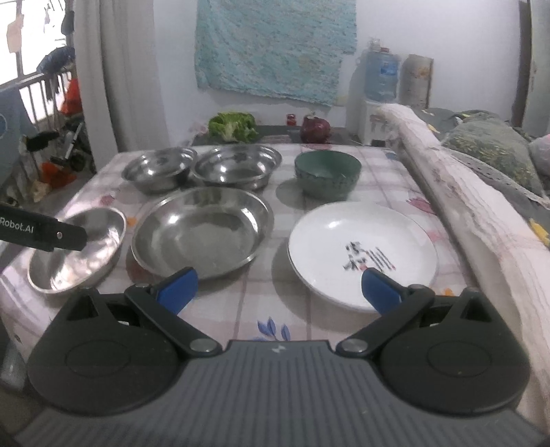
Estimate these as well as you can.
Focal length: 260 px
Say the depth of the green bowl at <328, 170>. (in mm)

465 mm.

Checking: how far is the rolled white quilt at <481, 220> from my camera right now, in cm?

29.4 cm.

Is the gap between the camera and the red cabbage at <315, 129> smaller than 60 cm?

No.

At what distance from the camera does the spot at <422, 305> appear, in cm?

6.9 cm.

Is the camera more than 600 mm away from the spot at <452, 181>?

No.

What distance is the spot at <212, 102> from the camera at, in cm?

212.4 cm.

